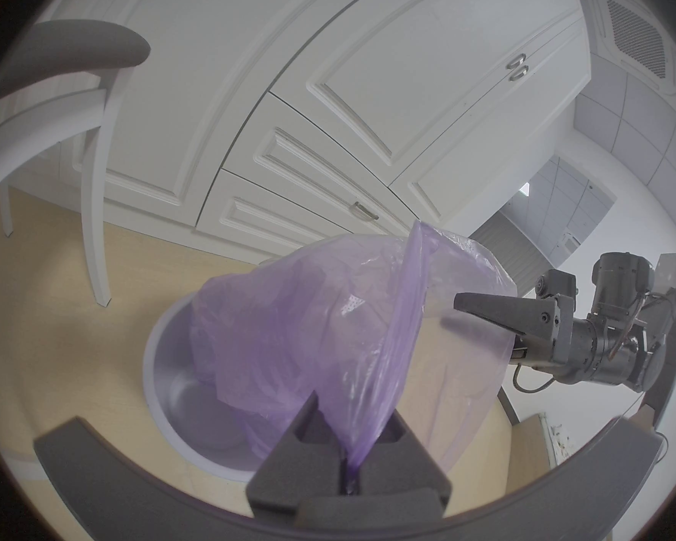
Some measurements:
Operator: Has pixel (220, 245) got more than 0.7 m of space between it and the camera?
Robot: No.
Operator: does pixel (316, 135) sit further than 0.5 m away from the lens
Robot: No.
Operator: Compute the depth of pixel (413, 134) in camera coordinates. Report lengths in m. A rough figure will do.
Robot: 0.42 m.
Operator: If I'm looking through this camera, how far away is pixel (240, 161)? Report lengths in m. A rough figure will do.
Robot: 0.36 m.
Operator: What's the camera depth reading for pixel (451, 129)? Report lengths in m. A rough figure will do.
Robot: 0.43 m.
